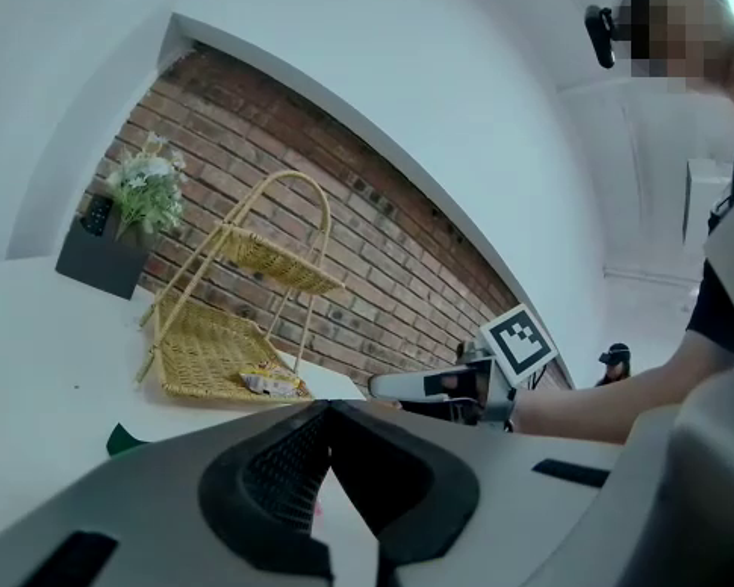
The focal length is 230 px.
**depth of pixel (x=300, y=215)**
25.2 inches

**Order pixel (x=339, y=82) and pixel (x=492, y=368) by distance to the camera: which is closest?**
Pixel (x=492, y=368)

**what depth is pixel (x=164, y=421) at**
6.4 inches

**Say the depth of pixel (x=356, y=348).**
32.3 inches

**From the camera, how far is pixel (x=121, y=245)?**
10.5 inches

